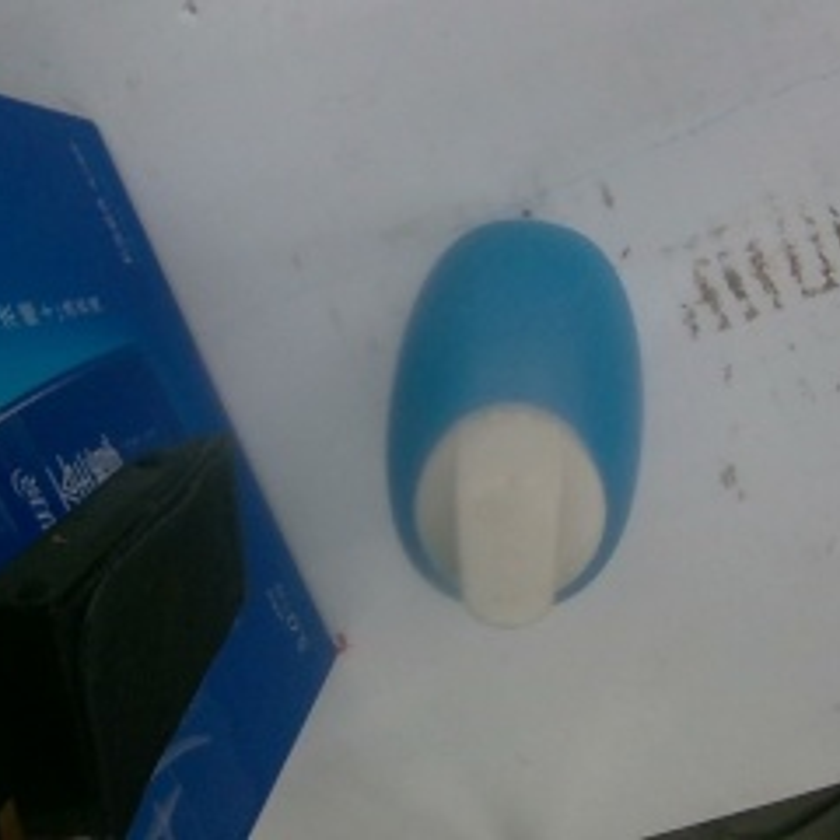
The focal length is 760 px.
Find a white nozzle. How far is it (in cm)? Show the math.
Pixel: (509, 526)
Edges: (441, 587), (575, 429)
Span in the image = sqrt((575 - 441)^2 + (587 - 429)^2) = 207 px
Real span: about 3.5 cm
Depth = focal length * real span / span in the image = 760 * 3.5 / 207 = 12.9 cm
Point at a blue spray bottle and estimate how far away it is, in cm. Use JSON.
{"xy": [516, 421], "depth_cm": 13.0}
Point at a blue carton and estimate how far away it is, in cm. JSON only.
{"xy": [29, 351], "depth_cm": 21.4}
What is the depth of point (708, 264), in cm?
30.0
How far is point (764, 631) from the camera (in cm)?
33.5
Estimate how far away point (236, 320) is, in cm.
31.5
